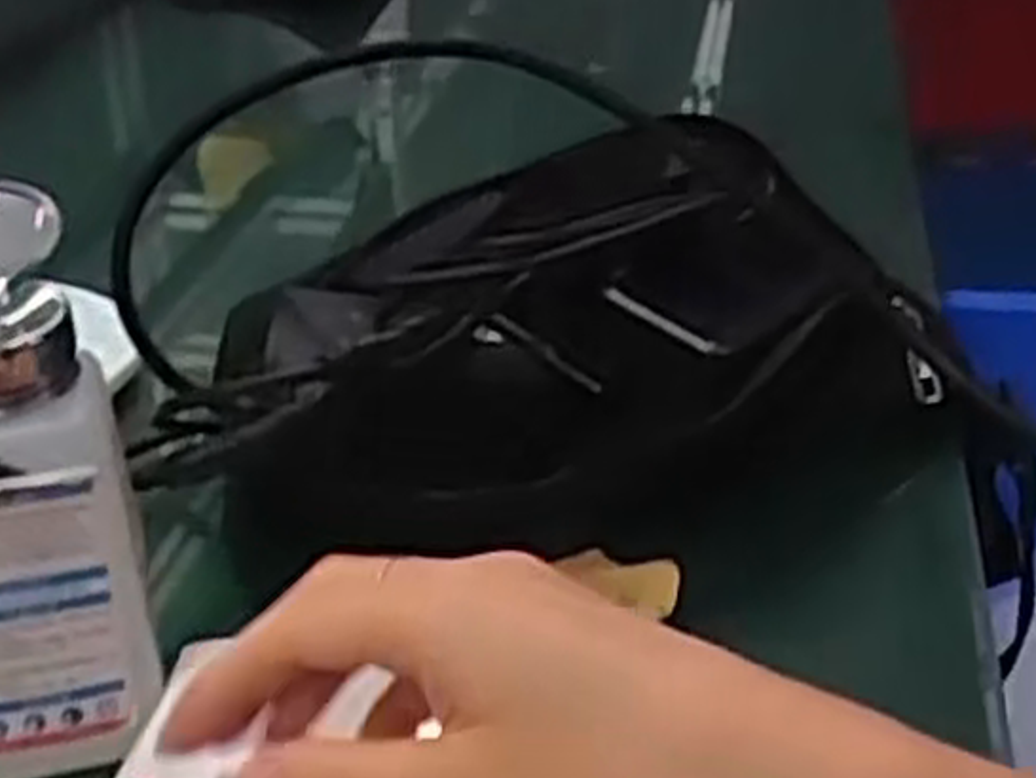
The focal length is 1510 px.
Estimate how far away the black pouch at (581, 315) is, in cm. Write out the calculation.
Edge pixels: (256, 521), (810, 246)
Real size ≈ 21.8 cm
Size in the image = sqrt((810 - 256)^2 + (521 - 246)^2) = 618 px
Depth = focal length * real size / size in the image = 1510 * 21.8 / 618 = 53.3 cm
